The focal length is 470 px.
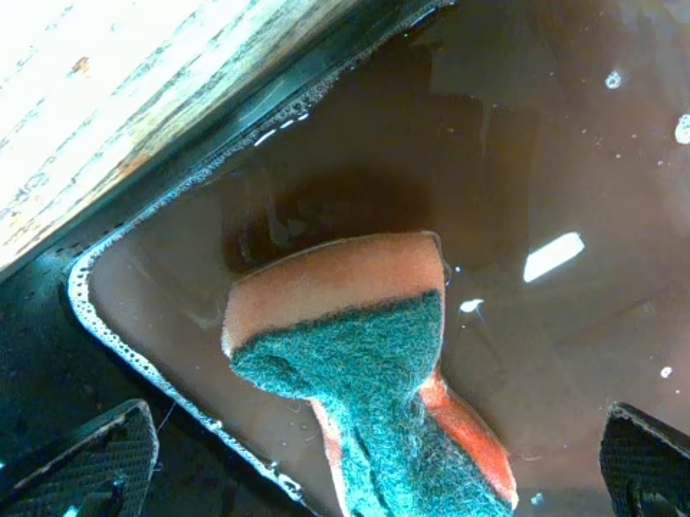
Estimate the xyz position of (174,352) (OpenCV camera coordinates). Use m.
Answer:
(-0.049, 0.027, 0.138)

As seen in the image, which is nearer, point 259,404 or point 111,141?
point 111,141

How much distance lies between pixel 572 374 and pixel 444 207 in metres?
0.069

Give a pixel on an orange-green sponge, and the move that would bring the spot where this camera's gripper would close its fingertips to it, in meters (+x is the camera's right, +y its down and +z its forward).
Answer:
(352,365), offset (-0.004, -0.011, 0.009)

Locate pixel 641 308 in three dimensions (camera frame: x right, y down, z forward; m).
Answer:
(0.082, 0.014, 0.122)

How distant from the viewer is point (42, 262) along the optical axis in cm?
11.4

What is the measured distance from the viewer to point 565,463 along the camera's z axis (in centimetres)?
15.6

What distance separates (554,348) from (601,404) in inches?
1.20

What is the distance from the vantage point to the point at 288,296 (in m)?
0.105

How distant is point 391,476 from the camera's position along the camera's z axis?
120mm

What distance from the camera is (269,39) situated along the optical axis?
0.312ft

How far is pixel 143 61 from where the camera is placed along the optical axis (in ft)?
0.323

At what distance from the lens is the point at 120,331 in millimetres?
133

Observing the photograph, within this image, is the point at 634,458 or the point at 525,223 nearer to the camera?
the point at 634,458

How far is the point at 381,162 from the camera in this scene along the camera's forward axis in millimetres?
107

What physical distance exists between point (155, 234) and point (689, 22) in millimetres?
127

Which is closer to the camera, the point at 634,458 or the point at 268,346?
the point at 634,458

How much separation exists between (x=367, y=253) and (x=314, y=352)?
2.5 centimetres
